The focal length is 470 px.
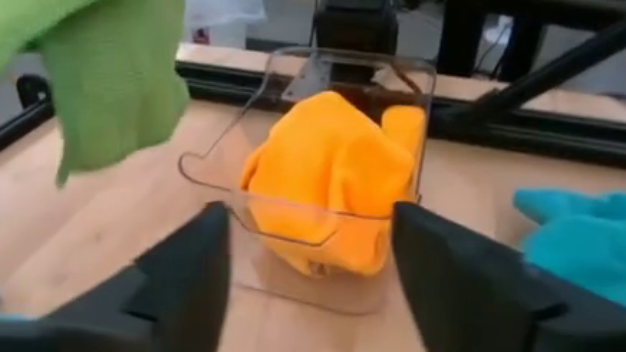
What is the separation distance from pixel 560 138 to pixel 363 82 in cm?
22.8

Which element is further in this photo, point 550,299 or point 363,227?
point 363,227

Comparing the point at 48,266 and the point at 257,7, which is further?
the point at 257,7

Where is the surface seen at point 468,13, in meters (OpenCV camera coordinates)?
(0.309, -0.325, 0.943)

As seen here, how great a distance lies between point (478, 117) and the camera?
0.544 meters

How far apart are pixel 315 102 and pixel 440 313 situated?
37.1 cm

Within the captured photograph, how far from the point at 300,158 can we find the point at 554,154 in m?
0.318

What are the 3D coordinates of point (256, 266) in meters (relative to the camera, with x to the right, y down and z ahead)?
(-0.049, 0.076, 0.394)

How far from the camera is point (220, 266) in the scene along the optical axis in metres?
0.090

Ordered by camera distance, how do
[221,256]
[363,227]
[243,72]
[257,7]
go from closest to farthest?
[221,256]
[363,227]
[243,72]
[257,7]

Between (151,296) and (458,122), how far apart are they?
1.739ft

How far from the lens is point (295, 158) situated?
0.389 meters

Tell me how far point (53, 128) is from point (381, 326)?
18.35 inches

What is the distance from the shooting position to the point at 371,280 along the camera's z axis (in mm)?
387

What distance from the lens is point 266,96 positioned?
608mm

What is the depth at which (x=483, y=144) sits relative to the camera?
55.6 cm

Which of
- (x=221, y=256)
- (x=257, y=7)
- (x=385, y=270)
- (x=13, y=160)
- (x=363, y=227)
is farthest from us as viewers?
(x=257, y=7)

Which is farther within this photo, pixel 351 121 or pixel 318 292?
pixel 351 121

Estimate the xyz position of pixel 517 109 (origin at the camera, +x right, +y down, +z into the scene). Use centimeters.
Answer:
(24.5, -8.1, 58.3)

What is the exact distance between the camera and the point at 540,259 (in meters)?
0.363

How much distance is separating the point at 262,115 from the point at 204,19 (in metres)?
2.009

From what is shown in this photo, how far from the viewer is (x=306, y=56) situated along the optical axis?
58.7cm

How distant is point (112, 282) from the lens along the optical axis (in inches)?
2.63
